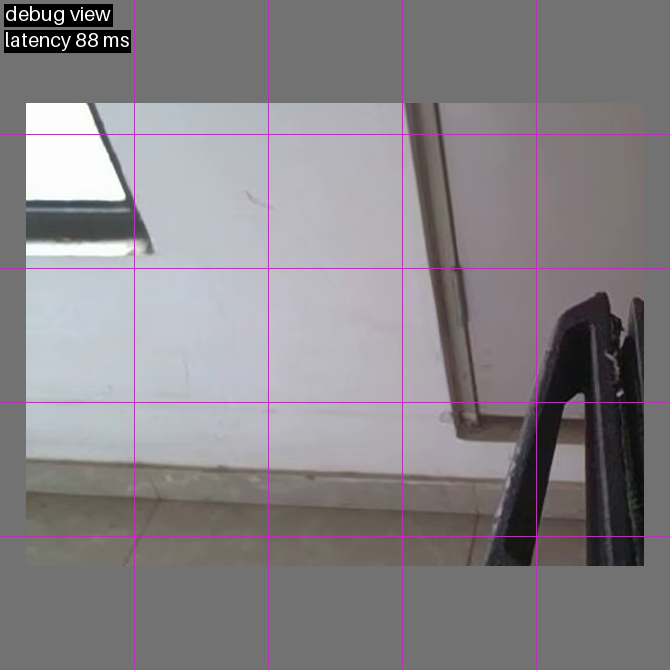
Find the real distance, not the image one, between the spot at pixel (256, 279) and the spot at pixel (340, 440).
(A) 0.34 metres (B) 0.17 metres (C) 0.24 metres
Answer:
(A) 0.34 metres
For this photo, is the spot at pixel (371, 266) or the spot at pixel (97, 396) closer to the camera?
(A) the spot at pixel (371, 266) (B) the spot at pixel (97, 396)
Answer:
(A) the spot at pixel (371, 266)
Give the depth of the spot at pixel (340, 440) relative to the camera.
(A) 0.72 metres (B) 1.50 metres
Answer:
(B) 1.50 metres
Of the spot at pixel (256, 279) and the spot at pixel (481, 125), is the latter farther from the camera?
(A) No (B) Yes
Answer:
(A) No
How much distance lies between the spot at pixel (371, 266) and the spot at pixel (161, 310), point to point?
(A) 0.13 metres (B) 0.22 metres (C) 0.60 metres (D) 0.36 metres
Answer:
(D) 0.36 metres
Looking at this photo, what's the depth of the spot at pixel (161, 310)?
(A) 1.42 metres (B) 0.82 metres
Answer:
(A) 1.42 metres
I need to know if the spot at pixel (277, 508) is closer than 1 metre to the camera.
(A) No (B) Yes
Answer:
(A) No
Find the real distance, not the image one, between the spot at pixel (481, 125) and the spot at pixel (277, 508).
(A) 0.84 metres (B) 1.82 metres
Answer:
(A) 0.84 metres
